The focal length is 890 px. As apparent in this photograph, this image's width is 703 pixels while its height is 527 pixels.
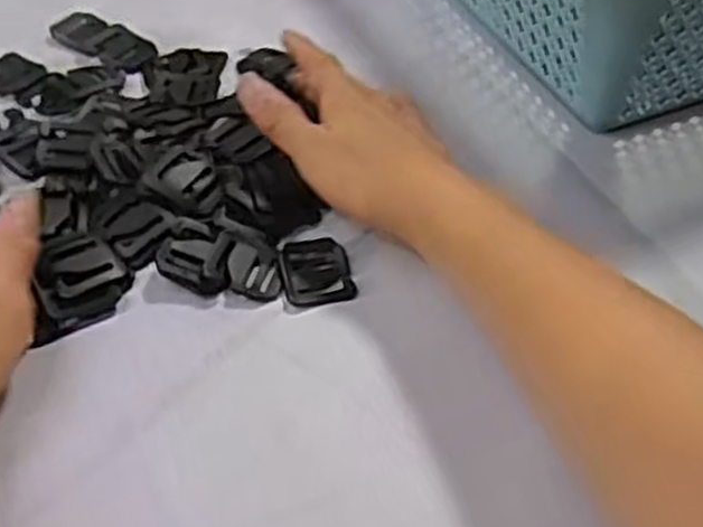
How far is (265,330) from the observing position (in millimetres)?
394

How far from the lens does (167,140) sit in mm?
461

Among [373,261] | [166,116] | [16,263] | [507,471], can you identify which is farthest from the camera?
[166,116]

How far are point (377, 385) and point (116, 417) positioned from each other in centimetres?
10.2

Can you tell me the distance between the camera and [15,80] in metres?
0.51

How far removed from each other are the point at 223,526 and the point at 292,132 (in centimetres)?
17.3

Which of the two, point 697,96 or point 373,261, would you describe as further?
point 697,96

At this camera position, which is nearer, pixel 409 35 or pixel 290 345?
pixel 290 345

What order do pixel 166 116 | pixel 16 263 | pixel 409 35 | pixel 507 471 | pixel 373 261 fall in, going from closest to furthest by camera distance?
pixel 507 471
pixel 16 263
pixel 373 261
pixel 166 116
pixel 409 35

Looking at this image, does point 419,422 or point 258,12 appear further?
point 258,12

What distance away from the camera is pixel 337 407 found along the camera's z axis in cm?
36.6

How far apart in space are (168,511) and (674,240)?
26.0 cm

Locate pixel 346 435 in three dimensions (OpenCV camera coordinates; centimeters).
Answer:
(-0.1, 6.8, 35.7)

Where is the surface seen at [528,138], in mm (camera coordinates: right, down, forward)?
(98, -69, 483)

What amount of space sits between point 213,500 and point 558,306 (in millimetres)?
146

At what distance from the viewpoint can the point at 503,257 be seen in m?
0.33

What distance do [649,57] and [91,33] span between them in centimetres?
31.7

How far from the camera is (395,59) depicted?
0.53 meters

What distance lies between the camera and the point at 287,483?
0.34 m

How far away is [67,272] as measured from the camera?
0.40 metres

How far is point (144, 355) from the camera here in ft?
1.27

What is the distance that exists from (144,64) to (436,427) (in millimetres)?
285

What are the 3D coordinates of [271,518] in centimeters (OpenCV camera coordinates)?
(-2.8, 9.3, 33.4)
